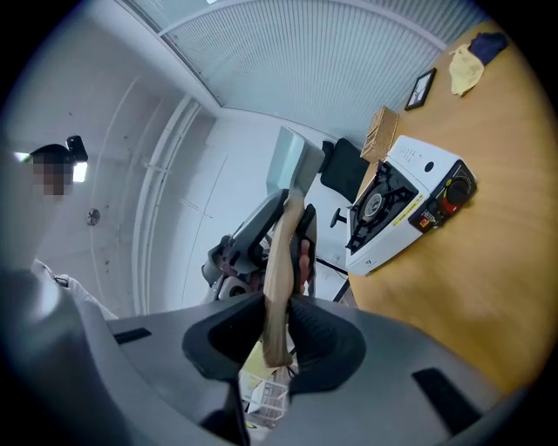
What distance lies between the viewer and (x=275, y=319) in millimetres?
86

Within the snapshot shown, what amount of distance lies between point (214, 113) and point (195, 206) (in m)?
1.304

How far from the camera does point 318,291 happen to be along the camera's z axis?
1.504m

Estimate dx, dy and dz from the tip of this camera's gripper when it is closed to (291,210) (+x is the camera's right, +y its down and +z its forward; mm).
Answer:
(20, -70, 23)

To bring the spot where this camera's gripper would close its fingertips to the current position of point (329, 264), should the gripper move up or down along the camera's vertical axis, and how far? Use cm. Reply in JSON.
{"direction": "down", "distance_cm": 31.9}

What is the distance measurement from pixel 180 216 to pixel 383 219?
7.145ft

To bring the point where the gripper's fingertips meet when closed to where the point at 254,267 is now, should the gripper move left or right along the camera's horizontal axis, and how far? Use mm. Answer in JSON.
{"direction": "left", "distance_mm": 26}

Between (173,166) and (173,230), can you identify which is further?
(173,230)

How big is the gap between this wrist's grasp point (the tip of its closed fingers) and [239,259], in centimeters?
7.2

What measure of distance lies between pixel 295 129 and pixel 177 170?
1702 millimetres

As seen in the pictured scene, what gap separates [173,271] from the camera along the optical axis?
5.867 feet

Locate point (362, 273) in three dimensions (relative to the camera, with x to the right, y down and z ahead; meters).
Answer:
(0.220, 0.122, 0.303)

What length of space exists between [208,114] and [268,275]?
2.243 m

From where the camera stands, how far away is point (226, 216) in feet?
5.116

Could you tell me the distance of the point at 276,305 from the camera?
0.299 ft

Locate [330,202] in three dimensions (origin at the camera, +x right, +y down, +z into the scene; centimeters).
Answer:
(56.9, -28.0, 139.5)

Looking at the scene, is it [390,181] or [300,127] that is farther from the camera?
[300,127]

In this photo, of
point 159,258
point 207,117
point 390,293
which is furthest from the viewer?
point 159,258

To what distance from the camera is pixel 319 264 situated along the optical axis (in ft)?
4.834

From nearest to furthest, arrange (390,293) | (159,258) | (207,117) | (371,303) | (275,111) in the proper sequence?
(390,293), (371,303), (275,111), (207,117), (159,258)

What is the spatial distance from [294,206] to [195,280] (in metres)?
2.194

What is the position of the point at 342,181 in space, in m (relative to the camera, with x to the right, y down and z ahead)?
(0.623, -0.454, 1.184)

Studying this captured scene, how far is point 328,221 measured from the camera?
142.9 cm

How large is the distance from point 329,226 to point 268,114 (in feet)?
4.598

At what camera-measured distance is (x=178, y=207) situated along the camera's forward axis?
1.652m

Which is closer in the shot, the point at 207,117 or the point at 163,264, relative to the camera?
the point at 207,117

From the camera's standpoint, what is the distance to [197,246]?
1656 millimetres
